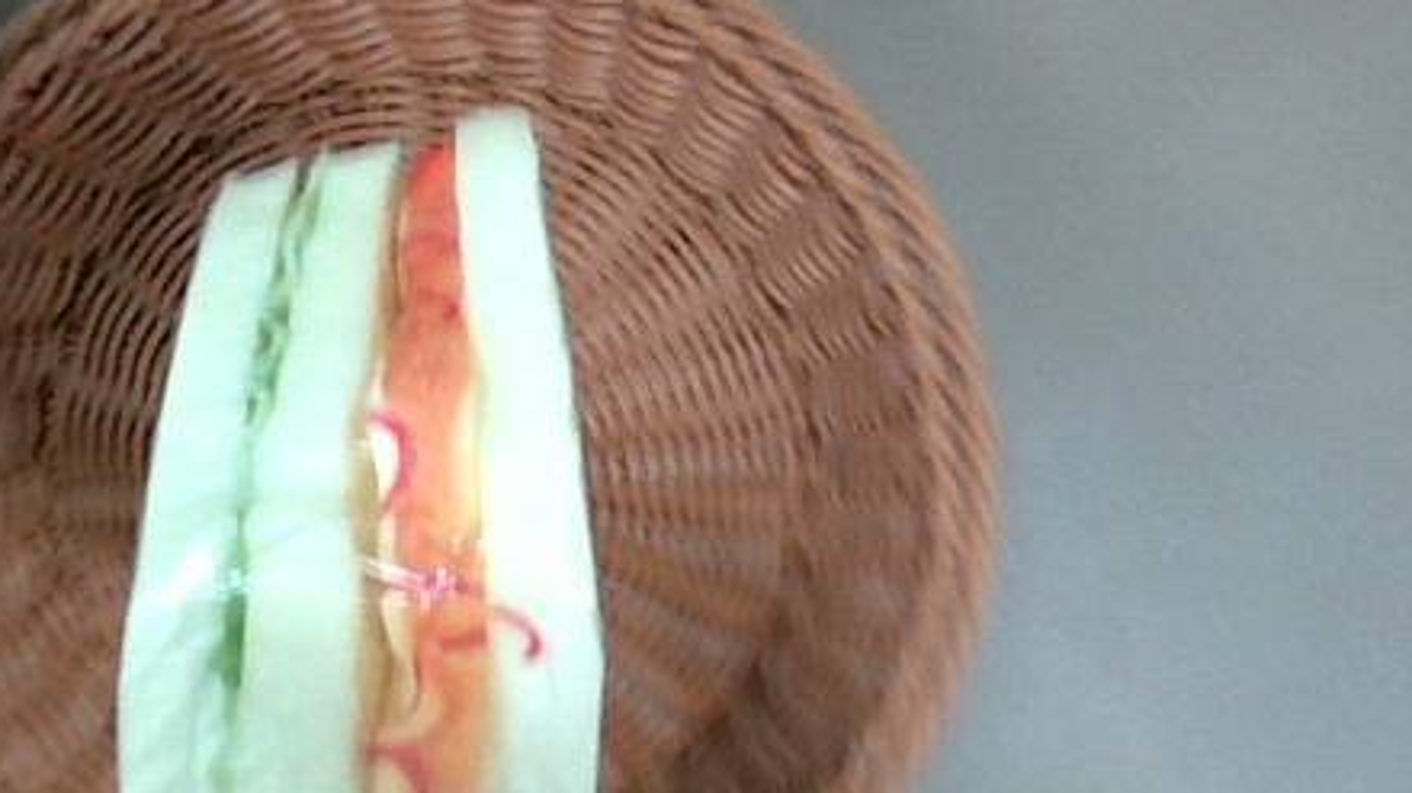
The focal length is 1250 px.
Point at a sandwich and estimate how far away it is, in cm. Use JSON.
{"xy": [357, 746], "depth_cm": 11.5}
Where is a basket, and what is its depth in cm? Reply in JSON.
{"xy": [803, 357], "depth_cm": 33.8}
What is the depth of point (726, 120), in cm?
30.3
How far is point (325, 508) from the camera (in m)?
0.124
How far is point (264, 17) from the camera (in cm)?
30.4
